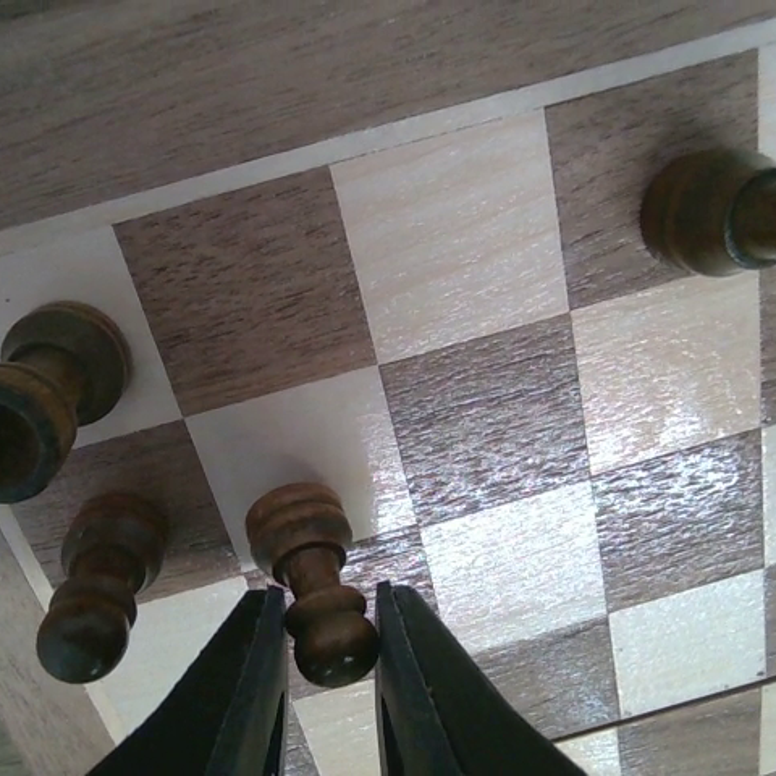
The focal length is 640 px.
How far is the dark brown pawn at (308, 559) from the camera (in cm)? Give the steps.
Physical span: about 3.1 cm
Edges: (280, 489), (357, 680)
Span in pixels = sqrt((357 - 280)^2 + (680 - 489)^2) = 206 px
Distance = focal length * physical span / span in pixels = 640 * 3.1 / 206 = 9.6 cm
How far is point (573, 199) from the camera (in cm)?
9.1
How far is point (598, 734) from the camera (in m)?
0.13
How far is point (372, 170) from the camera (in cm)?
8.7
